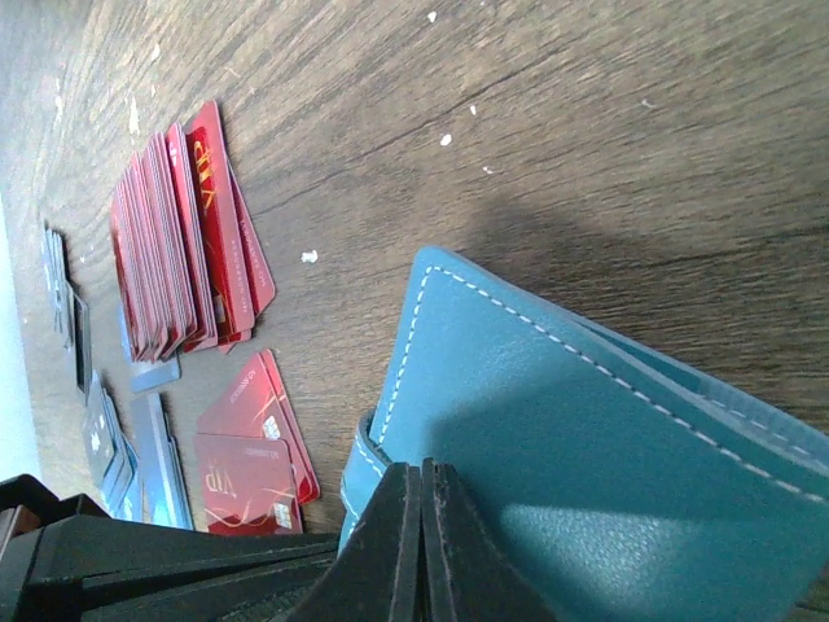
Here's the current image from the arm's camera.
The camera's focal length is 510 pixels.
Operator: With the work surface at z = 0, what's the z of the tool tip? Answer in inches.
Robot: 0.9
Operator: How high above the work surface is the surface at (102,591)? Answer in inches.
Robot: 2.4
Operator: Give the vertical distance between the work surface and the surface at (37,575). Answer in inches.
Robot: 2.8
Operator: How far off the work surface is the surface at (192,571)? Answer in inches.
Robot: 1.7
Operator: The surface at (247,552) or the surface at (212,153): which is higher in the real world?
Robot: surface at (247,552)
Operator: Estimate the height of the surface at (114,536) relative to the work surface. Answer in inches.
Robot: 2.2
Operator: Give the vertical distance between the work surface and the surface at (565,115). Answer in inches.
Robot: 0.0
